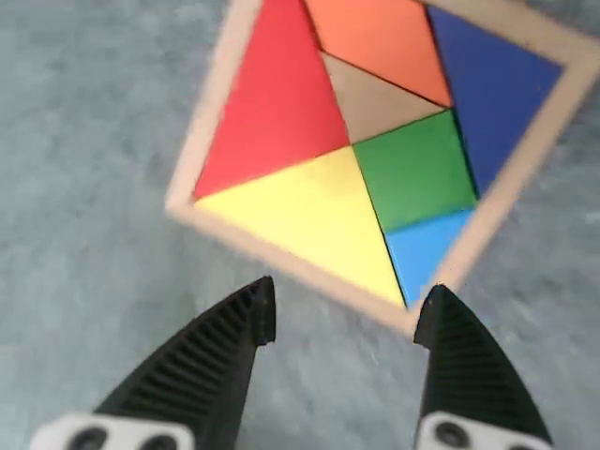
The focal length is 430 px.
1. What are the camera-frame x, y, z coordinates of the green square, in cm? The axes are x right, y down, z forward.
[4.7, -1.9, 17.2]
